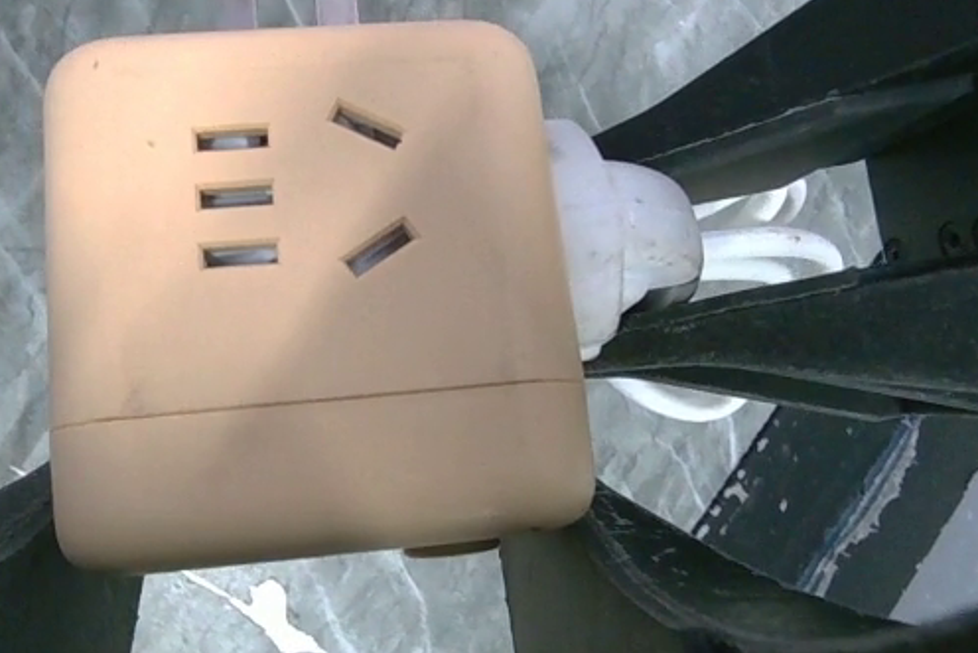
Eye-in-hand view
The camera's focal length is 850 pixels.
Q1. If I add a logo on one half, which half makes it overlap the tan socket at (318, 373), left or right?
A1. left

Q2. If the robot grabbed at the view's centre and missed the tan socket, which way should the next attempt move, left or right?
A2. left

